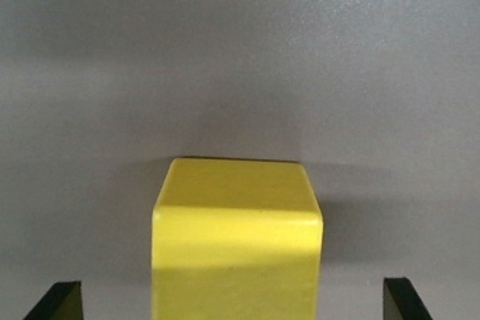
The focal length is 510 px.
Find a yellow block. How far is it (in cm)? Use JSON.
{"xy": [235, 223], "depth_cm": 14.6}
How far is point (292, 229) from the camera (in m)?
0.147
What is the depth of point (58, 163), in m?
0.186
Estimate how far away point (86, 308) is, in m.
0.200
